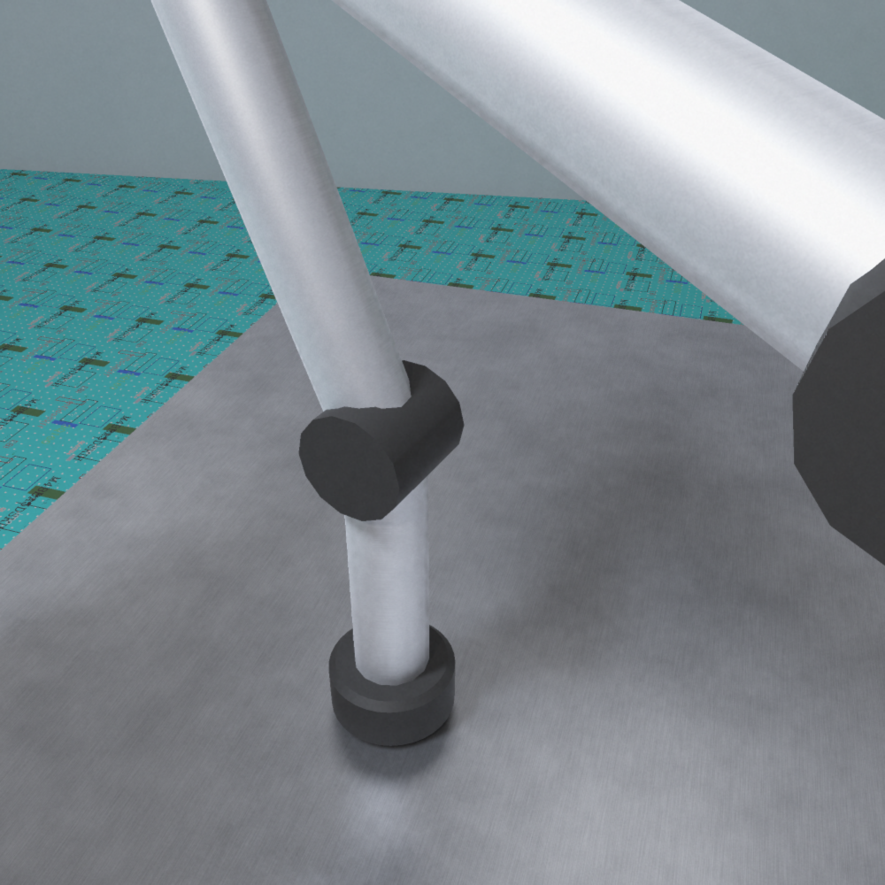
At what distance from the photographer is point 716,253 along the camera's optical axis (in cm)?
15.6

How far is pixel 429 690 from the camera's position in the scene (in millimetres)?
472

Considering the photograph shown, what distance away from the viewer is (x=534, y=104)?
0.178 metres

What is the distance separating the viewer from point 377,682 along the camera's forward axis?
475mm

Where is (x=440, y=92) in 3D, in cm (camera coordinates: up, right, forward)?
(136.9, -0.9, 346.5)

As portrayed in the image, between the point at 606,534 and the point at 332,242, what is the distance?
1.150 feet

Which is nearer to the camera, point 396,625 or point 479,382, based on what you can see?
point 396,625

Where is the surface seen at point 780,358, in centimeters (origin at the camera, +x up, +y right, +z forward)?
(8.1, 32.6, 85.7)

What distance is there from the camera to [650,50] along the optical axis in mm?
162

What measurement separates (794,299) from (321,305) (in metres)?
0.247

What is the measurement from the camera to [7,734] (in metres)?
0.489

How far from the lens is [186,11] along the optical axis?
32.6 centimetres

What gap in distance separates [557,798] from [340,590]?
0.200m

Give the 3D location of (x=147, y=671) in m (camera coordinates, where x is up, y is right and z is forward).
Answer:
(-0.136, -0.176, 0.527)

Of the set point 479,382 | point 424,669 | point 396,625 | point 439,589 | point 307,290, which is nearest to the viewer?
point 307,290

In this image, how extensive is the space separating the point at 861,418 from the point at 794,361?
30 millimetres

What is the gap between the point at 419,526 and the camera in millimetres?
424

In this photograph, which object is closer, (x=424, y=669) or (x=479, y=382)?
(x=424, y=669)

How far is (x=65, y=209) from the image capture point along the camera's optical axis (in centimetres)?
349.2

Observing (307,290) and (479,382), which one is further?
(479,382)

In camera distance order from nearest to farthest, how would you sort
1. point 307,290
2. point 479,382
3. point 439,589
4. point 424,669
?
point 307,290 < point 424,669 < point 439,589 < point 479,382

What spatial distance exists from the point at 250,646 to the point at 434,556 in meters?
0.140
